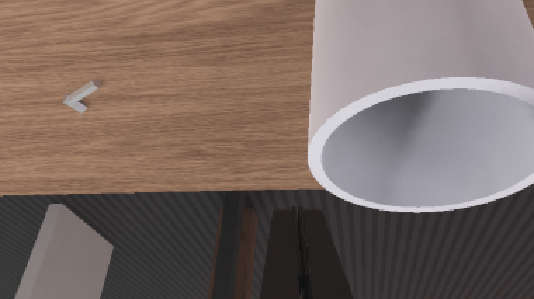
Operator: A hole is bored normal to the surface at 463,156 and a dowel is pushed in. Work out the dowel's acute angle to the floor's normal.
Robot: 89 deg.
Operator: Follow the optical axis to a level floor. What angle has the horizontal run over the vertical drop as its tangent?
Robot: 57 deg.
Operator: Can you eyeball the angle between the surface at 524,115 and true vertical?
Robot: 1 deg.
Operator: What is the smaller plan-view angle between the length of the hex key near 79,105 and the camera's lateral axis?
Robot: 39 deg.
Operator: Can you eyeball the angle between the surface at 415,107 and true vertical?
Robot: 1 deg.
